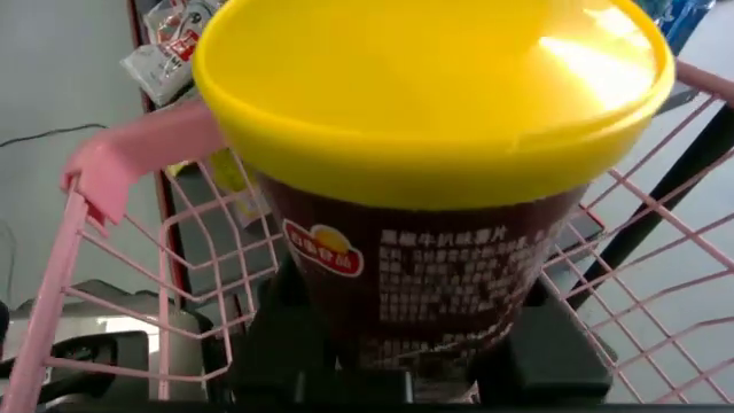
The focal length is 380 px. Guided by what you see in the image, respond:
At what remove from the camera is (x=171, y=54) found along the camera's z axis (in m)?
0.531

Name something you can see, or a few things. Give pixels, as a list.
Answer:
- can (424,286)

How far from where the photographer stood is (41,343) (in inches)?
5.23
